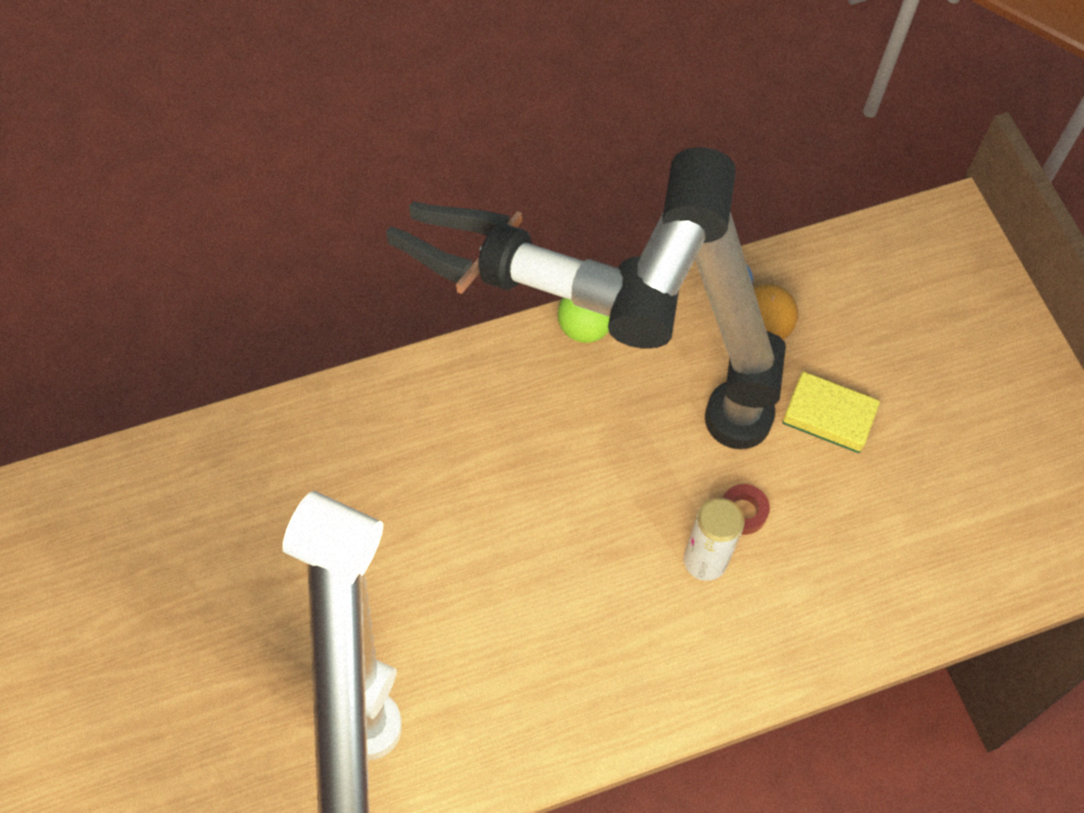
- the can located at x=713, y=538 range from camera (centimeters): 170
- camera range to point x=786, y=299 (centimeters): 192
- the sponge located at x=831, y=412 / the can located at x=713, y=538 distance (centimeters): 29
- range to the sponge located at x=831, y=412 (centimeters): 189
